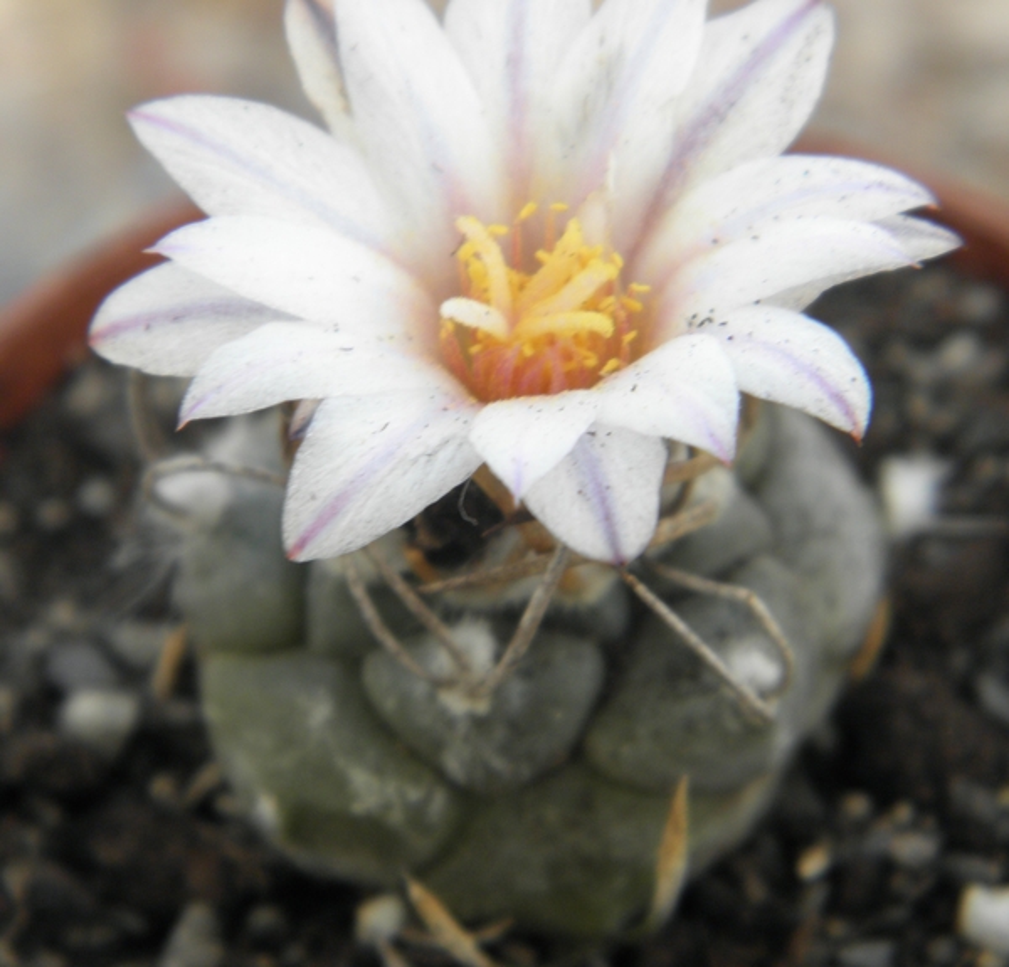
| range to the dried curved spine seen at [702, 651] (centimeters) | 7 |
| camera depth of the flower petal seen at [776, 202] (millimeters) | 68 |
